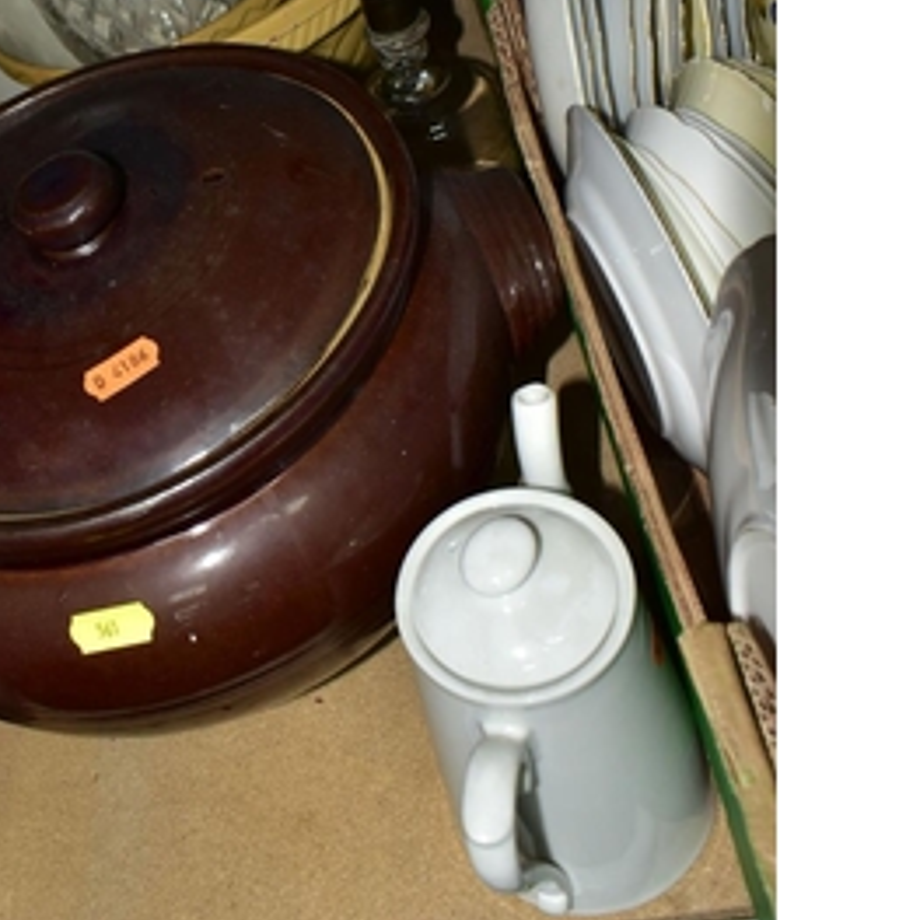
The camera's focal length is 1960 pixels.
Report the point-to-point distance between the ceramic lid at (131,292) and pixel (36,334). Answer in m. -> 0.040m
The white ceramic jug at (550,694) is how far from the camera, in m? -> 0.671m
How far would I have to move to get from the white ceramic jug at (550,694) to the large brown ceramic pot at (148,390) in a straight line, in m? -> 0.179m
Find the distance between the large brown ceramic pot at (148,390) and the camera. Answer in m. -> 0.721m
